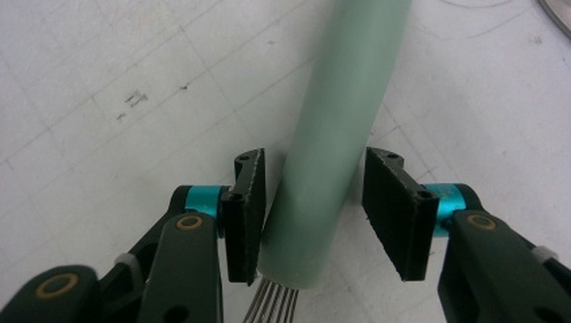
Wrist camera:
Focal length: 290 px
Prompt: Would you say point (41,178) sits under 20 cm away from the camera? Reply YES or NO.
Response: YES

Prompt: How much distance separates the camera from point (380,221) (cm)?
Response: ~8.3 cm

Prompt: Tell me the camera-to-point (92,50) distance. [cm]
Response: ~11.6 cm

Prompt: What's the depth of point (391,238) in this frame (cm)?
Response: ~7.7 cm

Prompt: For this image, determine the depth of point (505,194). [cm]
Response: ~10.0 cm

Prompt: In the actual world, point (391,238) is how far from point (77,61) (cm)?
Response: ~13.3 cm

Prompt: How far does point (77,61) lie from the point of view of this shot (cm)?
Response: ~11.7 cm

